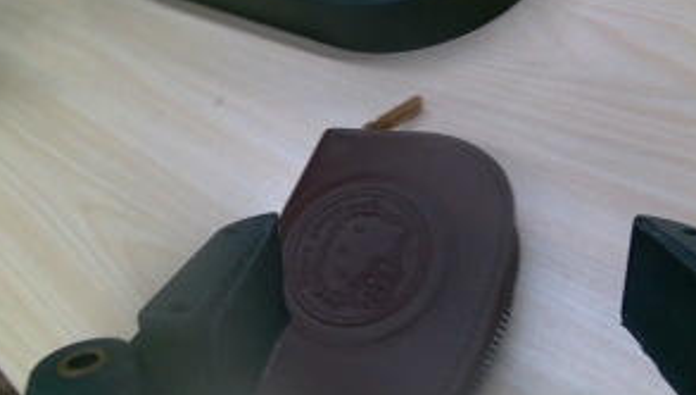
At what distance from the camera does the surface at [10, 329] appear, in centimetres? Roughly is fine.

24

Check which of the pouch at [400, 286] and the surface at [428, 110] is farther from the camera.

surface at [428, 110]

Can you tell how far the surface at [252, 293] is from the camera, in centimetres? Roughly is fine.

9

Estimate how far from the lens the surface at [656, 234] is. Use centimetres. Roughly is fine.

9

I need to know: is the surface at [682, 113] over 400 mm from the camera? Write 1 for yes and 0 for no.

0

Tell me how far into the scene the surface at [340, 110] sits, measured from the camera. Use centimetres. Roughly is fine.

24

